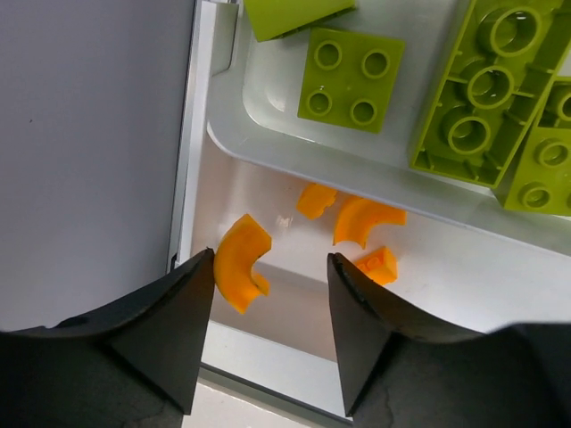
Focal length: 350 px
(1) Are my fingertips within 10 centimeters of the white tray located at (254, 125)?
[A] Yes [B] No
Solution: A
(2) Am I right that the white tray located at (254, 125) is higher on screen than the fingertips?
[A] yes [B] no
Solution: A
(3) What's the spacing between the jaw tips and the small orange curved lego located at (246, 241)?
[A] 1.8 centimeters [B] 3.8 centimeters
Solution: A
